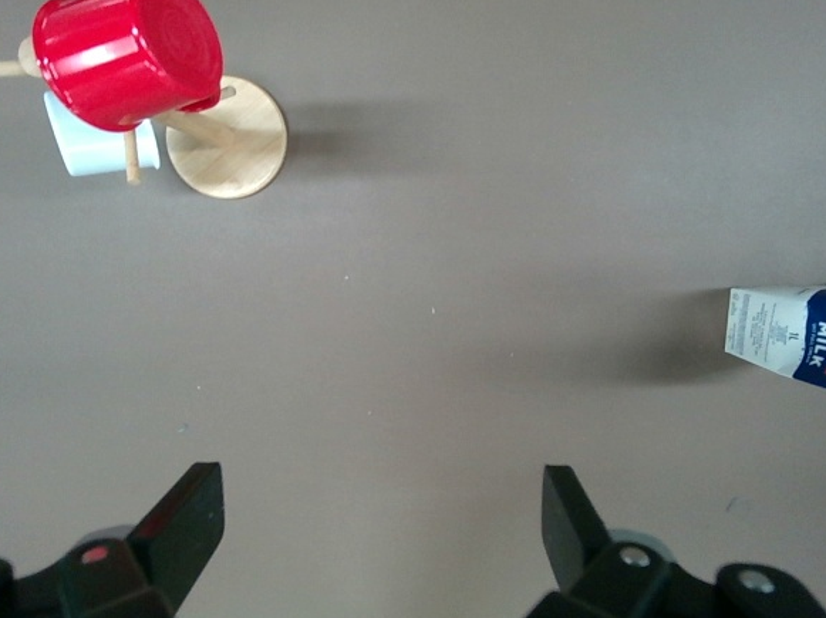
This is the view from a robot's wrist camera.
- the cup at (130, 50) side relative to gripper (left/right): Left
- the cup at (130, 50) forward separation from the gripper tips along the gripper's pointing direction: 128 mm
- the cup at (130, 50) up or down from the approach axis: Up
